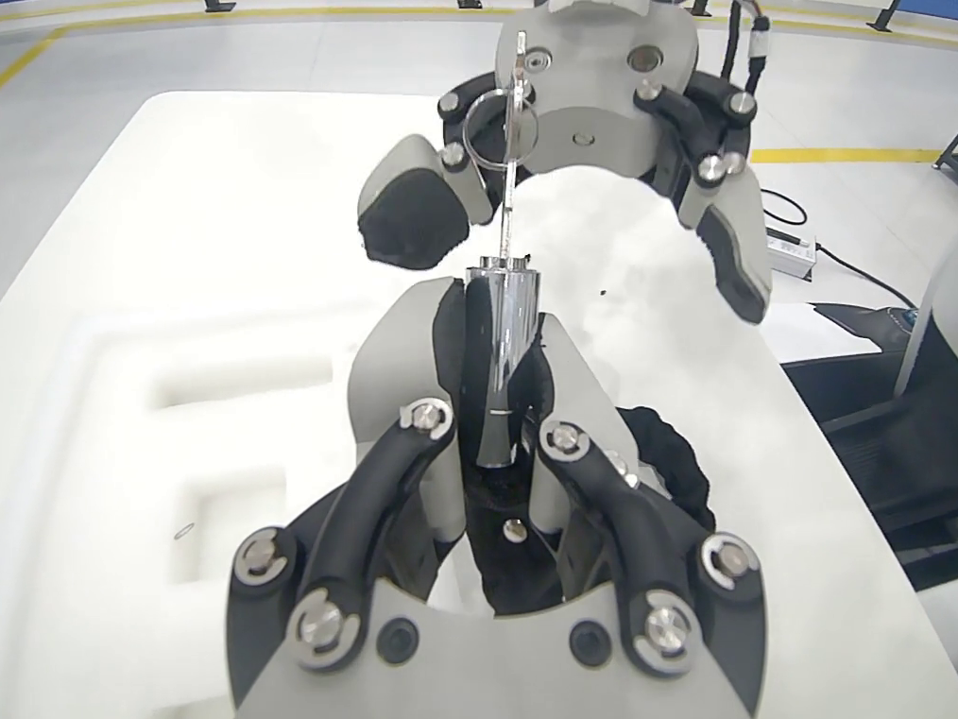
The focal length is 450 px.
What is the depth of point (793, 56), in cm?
258.3
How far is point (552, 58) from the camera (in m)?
0.160
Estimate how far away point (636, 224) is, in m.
0.462
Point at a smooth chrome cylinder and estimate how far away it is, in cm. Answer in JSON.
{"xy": [500, 289], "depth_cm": 10.5}
